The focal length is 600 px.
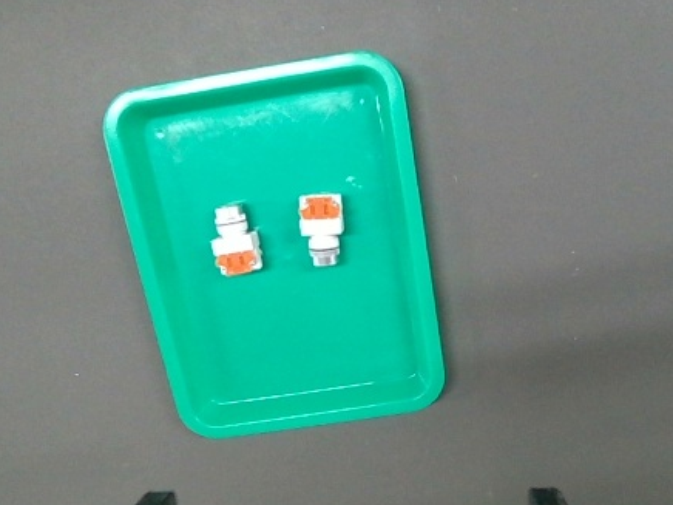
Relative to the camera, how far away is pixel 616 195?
54.0 cm

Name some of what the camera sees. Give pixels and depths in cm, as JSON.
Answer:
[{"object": "green tray", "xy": [403, 233], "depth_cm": 54.7}]

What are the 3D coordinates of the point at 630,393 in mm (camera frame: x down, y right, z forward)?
(142, 299, 572)

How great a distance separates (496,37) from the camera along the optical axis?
52.8cm

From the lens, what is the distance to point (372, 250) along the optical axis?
1.873ft

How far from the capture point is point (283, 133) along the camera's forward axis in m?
0.560

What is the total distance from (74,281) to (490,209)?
1.337 ft

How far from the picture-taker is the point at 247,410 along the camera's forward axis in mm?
603

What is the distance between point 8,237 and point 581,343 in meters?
0.566

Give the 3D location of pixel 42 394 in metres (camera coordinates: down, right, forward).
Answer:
(0.147, -0.302, 0.634)

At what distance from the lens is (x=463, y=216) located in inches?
21.99

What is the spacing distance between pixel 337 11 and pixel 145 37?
17.0 centimetres

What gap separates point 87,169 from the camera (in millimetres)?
586

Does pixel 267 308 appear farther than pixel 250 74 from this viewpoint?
Yes

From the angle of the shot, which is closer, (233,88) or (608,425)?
(233,88)

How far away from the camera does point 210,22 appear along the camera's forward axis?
1.808 ft

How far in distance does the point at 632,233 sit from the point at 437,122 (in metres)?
0.212
